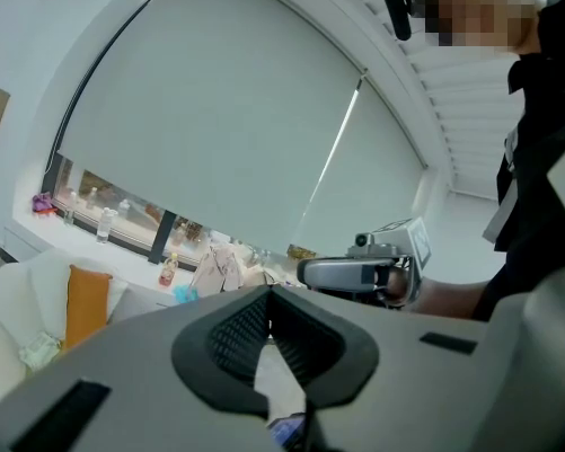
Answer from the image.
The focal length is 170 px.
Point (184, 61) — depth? 63.9 centimetres.
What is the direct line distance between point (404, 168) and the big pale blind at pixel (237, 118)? Around 201.4 centimetres, point to point.
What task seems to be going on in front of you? Unclear; a person is holding a grey device
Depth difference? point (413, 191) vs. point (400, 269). About 185.3 centimetres.
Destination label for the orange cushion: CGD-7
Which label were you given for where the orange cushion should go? CGD-7
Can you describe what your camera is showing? A tilted view across a pale surface shows a black gripper in front, a person at the right holding a grey device, and windows with pale blinds above a cluttered sill.
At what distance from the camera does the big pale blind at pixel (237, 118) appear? Around 89.4 centimetres.
